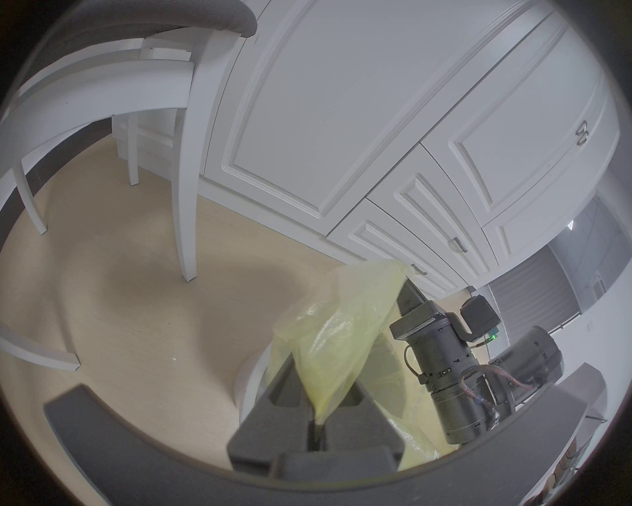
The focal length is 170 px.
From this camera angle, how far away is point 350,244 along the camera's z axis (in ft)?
1.805

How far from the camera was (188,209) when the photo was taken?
0.612 feet

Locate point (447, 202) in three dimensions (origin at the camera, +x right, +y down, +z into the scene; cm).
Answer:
(35.8, -14.0, 38.3)

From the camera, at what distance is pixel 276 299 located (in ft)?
1.404

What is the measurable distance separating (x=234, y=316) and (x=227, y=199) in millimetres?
334

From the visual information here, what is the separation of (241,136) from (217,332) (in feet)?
1.408

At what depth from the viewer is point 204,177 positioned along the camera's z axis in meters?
0.399

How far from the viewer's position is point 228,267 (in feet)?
1.321

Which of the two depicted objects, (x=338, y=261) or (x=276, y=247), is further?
(x=338, y=261)

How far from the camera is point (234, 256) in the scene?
16.82 inches

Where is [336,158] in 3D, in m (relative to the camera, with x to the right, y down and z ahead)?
(0.047, -0.211, 0.349)

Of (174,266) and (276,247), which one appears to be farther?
(276,247)

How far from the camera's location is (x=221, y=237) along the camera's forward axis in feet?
1.418

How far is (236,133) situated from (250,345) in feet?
1.542

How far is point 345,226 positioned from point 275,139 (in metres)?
0.300

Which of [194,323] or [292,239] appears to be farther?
[292,239]

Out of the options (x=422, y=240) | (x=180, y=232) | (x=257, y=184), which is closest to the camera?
(x=180, y=232)

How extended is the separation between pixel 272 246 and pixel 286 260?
5.9 cm

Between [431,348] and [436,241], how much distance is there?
18.53 inches

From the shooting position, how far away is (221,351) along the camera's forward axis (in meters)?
0.292

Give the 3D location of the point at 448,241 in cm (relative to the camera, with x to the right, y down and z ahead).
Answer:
(44.6, -4.2, 48.6)

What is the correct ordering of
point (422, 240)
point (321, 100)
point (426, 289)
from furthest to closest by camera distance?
point (426, 289), point (422, 240), point (321, 100)

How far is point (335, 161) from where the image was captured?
354 mm
